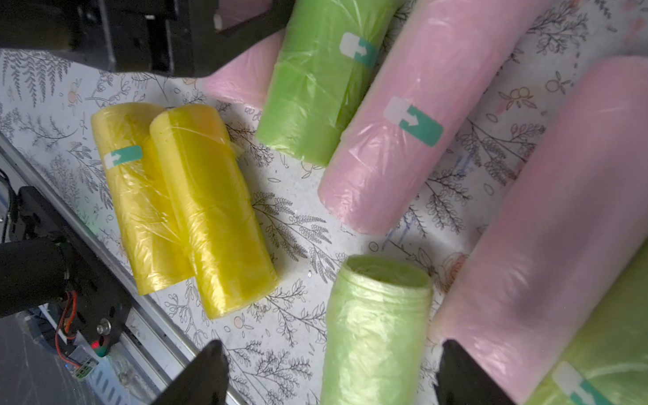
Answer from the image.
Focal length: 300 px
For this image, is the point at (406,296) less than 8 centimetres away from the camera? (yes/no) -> no
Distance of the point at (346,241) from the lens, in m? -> 0.202 metres
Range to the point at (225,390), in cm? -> 9.8 centimetres
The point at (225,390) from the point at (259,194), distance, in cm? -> 14.4 centimetres
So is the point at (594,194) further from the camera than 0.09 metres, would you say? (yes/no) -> yes
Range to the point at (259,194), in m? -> 0.228 metres
